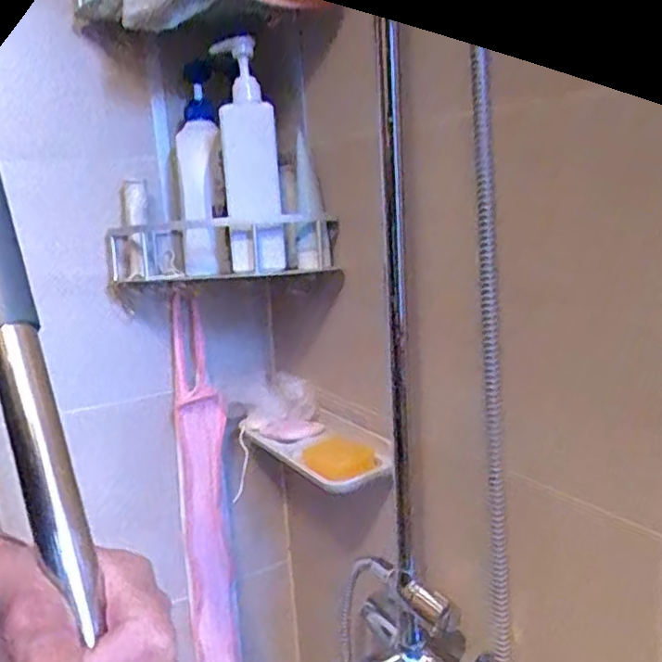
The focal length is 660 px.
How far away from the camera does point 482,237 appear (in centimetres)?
52.7

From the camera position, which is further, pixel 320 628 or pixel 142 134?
pixel 320 628

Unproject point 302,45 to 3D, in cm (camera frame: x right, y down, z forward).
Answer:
(-3.2, -31.9, 73.8)

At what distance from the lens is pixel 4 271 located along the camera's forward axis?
0.300 m

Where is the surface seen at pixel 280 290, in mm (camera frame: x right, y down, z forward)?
(-66, -53, 866)

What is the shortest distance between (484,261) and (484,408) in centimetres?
12.6

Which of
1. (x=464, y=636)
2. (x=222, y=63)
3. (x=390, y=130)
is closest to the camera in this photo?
(x=390, y=130)

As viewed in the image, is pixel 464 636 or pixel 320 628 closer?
pixel 464 636

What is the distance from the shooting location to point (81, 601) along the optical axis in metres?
0.262

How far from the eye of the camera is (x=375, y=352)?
72.7cm

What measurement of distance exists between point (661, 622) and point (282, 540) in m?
0.621

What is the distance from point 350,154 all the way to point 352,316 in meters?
0.189

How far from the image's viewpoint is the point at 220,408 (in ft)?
2.792

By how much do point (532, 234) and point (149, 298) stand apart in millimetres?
502

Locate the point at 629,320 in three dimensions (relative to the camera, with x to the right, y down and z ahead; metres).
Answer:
(0.275, -0.010, 0.608)

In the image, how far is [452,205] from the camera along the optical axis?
1.877 feet

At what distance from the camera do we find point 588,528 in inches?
19.87

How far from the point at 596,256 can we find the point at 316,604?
0.702 metres

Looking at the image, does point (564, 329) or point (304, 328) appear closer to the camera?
point (564, 329)

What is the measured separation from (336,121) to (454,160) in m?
0.168

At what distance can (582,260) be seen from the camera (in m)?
0.538

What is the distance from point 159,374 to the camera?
85.7 cm

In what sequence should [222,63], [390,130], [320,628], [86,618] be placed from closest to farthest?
[86,618] → [390,130] → [222,63] → [320,628]
